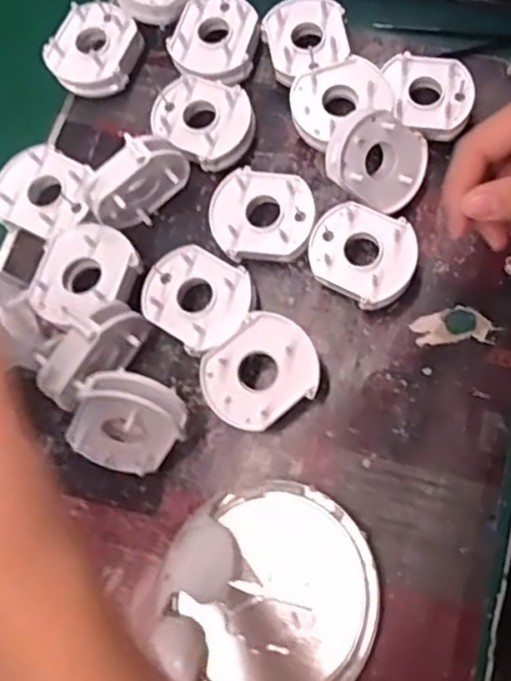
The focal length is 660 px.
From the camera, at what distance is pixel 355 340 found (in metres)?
0.448

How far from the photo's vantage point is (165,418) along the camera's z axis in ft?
1.344

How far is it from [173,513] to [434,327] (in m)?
0.205

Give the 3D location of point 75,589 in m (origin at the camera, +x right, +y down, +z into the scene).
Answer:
(-0.070, 0.098, 0.300)

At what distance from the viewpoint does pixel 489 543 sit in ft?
1.360

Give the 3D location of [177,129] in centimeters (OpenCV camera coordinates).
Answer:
(-5.4, -15.1, 47.0)

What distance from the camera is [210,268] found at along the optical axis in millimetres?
446

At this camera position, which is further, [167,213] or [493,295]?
[167,213]

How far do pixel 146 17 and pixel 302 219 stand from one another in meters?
0.205

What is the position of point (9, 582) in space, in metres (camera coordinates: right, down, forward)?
(-0.093, 0.091, 0.294)

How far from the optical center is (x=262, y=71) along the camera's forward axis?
49.4cm

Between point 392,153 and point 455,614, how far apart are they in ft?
0.958

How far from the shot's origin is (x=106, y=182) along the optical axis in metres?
0.442

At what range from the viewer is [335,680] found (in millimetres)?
416

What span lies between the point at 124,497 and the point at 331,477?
132mm

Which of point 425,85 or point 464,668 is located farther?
point 425,85

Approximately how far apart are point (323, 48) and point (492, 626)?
0.398m

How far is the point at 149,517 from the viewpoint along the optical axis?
1.487 ft

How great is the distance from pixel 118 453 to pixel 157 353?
2.75 inches

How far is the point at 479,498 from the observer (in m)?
0.418

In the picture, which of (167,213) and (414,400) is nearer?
(414,400)
